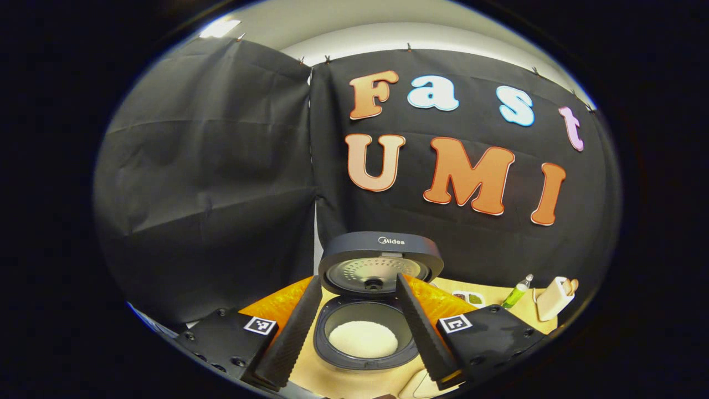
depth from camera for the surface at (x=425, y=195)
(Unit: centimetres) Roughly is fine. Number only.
72
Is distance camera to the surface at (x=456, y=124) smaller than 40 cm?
No.
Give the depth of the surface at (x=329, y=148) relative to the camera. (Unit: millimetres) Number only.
1035
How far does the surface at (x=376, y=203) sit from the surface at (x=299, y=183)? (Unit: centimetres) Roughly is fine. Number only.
47
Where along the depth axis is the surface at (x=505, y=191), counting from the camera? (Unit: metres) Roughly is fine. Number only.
0.52
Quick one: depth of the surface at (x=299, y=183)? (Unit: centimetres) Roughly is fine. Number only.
101
